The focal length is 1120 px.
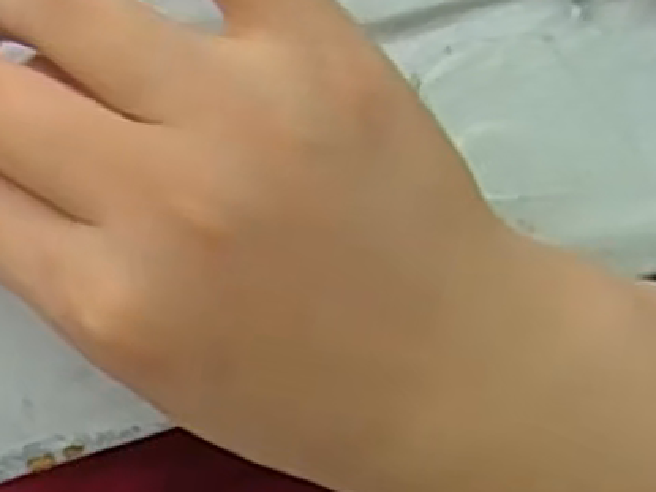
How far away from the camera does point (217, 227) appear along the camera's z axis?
0.178 metres

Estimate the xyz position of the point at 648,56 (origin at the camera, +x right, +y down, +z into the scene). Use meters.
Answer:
(0.069, -0.041, 0.253)

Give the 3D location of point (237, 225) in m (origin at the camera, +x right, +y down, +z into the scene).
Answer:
(-0.014, -0.003, 0.179)

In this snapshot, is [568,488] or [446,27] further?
[446,27]

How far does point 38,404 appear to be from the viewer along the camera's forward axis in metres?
0.251

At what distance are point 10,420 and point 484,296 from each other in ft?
0.378

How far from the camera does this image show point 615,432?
8.20 inches

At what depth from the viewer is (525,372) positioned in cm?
20.6

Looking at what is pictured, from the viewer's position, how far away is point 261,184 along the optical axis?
18.0 cm

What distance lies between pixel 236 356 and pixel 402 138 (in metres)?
0.047

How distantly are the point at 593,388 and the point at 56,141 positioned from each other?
0.345 ft

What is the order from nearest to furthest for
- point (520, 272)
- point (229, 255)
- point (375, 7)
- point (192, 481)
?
point (229, 255) → point (520, 272) → point (375, 7) → point (192, 481)

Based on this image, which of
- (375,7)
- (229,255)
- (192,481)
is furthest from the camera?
(192,481)

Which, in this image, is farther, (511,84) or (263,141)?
(511,84)

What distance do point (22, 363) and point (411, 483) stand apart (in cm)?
9.6

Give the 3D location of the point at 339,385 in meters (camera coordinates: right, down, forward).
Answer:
(0.002, 0.024, 0.195)

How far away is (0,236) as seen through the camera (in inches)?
7.41

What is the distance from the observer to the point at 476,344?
0.203 meters

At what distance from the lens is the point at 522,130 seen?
9.96 inches

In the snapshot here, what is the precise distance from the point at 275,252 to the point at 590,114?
0.102m

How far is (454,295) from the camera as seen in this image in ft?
0.659

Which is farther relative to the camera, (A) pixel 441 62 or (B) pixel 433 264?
(A) pixel 441 62

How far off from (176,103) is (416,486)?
3.30 inches
